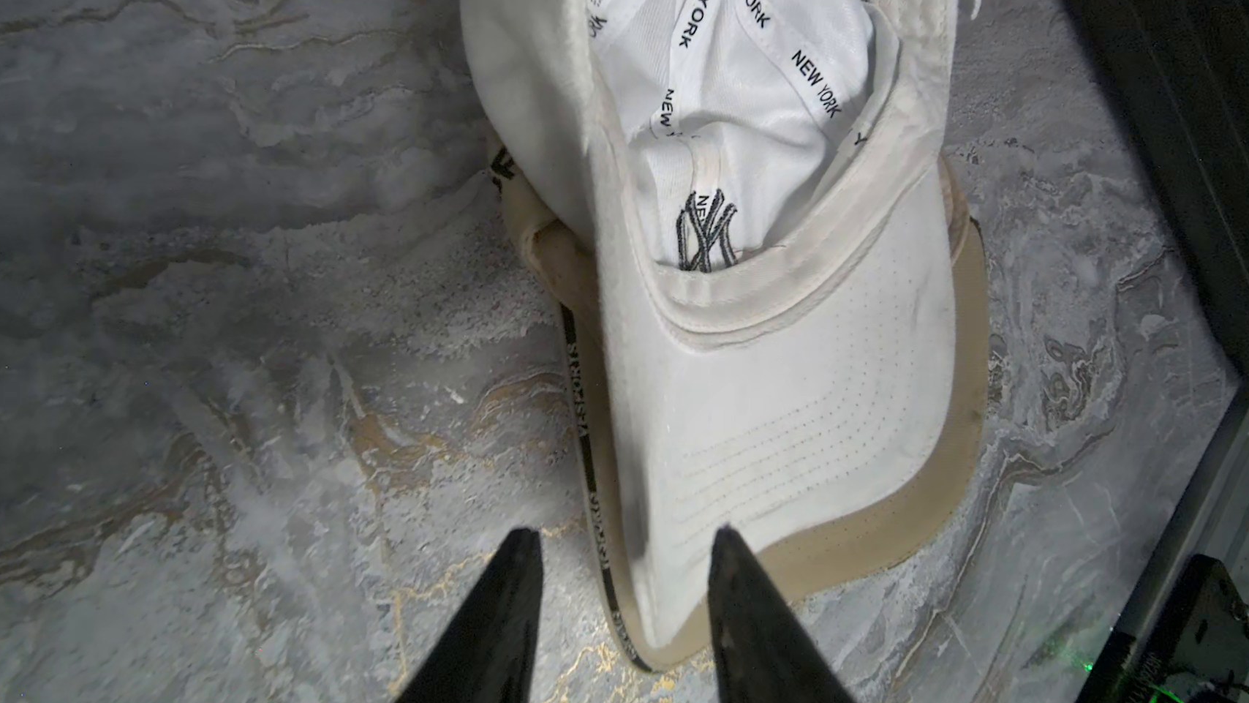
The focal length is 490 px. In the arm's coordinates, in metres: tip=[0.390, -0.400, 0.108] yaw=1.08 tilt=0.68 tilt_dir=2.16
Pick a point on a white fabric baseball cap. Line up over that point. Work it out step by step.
White fabric baseball cap: at (707, 19)
Where the gripper would land: (541, 458)
Offset right in the picture ≈ 0.050 m
Offset up in the picture ≈ 0.146 m
Picture right, in the arm's axes = (cos(yaw), sin(yaw)) = (cos(1.08), sin(1.08)) = (0.471, 0.882)
Picture up, in the arm's axes = (-sin(yaw), cos(yaw)) = (-0.882, 0.471)
Move = offset right × picture right + offset up × picture up = 0.050 × (0.471, 0.882) + 0.146 × (-0.882, 0.471) = (-0.105, 0.113) m
Goal = tip + move = (0.390, -0.400) + (-0.105, 0.113) = (0.285, -0.287) m
Length of the move = √((-0.105)² + 0.113²) = 0.154 m
Already lined up (within 0.02 m)? 0.154 ≥ 0.02, so no
